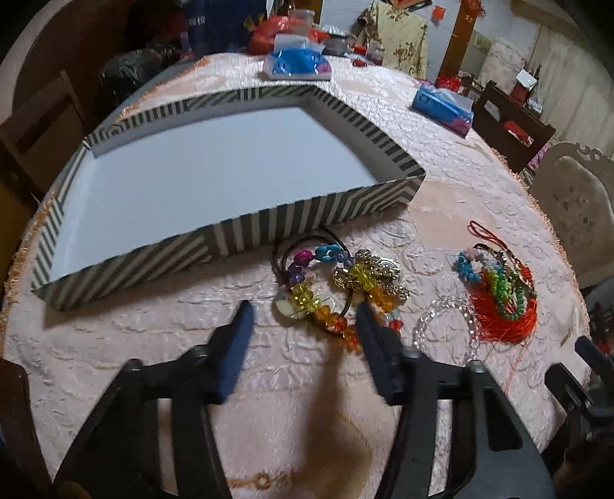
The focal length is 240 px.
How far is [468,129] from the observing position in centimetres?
35.3

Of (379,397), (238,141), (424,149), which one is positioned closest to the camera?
(379,397)

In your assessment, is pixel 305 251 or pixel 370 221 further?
pixel 370 221

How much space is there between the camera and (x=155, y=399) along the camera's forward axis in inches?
2.32

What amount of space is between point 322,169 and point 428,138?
0.234 metres

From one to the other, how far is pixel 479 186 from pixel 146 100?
597mm

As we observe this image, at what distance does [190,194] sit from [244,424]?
177mm

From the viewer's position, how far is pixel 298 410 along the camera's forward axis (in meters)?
0.108

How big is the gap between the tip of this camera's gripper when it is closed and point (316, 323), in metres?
0.013

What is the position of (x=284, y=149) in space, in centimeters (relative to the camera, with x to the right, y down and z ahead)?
(-2.0, -10.5, 23.0)

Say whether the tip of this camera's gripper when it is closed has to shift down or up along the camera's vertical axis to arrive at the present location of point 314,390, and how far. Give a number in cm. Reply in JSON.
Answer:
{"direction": "down", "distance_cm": 4.3}

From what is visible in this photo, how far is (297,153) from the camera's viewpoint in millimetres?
229

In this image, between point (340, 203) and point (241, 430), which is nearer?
point (241, 430)

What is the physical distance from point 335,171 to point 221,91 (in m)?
0.187

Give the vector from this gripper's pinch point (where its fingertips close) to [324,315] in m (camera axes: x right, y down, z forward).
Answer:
(0.012, 0.002, 0.001)

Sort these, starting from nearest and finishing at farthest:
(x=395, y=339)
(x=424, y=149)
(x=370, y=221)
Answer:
(x=395, y=339)
(x=370, y=221)
(x=424, y=149)

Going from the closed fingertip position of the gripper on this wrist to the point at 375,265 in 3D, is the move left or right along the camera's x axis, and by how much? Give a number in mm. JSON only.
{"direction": "right", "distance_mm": 48}

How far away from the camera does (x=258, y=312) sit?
13.8cm

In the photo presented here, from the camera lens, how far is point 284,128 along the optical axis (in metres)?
0.257

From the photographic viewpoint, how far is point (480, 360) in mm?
128

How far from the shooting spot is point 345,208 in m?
0.164

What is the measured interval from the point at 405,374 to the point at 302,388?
0.223 feet

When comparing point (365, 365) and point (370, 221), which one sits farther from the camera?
point (370, 221)

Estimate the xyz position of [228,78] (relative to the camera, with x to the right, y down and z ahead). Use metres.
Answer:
(-0.160, -0.367, 0.384)

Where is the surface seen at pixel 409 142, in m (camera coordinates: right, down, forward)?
(0.152, -0.156, 0.289)

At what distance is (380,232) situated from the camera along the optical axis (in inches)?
7.28

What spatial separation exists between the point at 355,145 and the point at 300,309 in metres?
0.199
